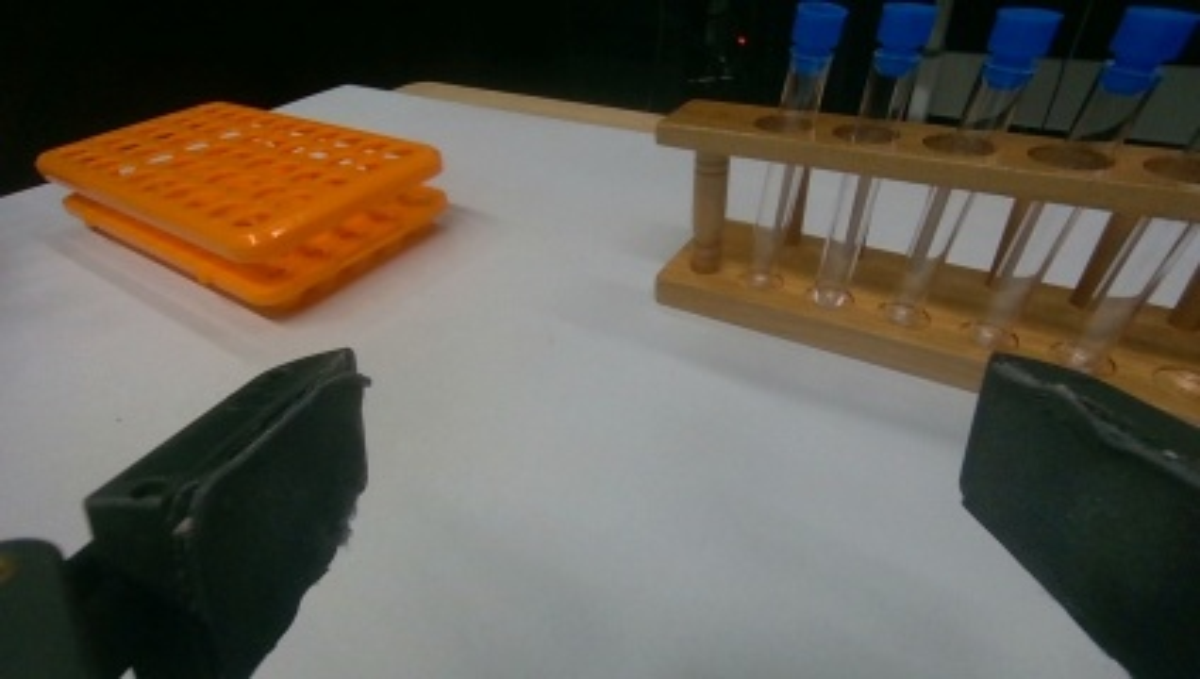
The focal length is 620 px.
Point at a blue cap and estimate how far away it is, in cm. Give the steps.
Pixel: (1023, 32)
Endpoints: (992, 40), (1043, 55)
Apparent size = √((1043 - 992)² + (55 - 40)²) = 53 px
Actual size ≈ 1.5 cm
Distance = focal length × actual size / apparent size = 620 × 1.5 / 53 = 17.5 cm
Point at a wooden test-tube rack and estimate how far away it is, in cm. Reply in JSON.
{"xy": [717, 128], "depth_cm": 23.0}
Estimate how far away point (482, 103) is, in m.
0.632
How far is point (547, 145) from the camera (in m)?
0.467
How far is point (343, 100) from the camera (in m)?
0.610
